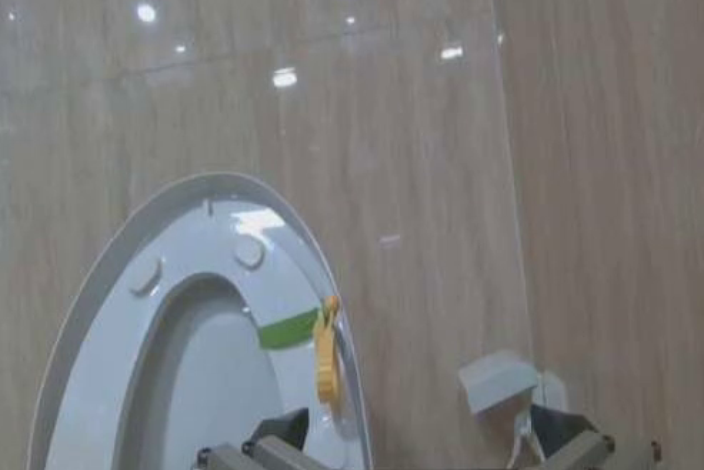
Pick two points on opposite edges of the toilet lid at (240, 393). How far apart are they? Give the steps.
True size ≈ 36.9 cm
Endpoints: (40, 393), (360, 393)
Apparent size = 360 − 40 = 320 px
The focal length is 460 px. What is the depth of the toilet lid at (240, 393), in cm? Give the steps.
Depth = focal length × true size ÷ apparent size = 460 × 36.9 ÷ 320 = 53.0 cm
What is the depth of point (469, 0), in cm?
89.2
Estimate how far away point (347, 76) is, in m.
0.88
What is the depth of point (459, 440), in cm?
83.9
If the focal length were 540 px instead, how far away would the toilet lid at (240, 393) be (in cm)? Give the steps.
Depth = focal length × true size ÷ apparent size = 540 × 36.9 ÷ 320 = 62.3 cm
